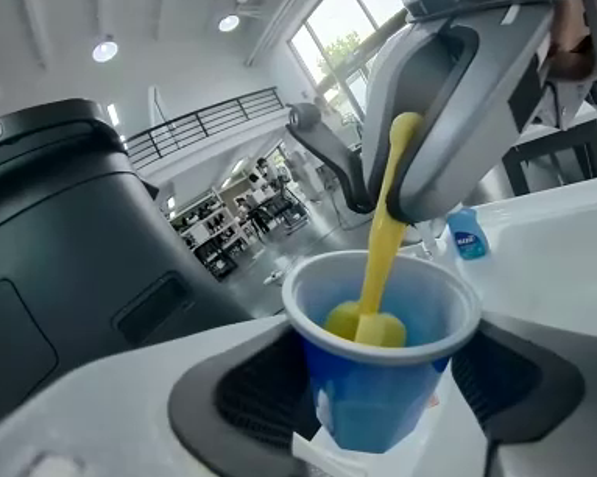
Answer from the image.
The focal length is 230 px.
3D distance between the blue cup @ (377, 381) and the surface at (483, 320) (mm): 48
yellow brush (x, y): (384, 250)
farther from viewpoint the surface at (212, 145) vs the surface at (549, 254): surface at (212, 145)
depth reading for the surface at (237, 58) (mm): 5135
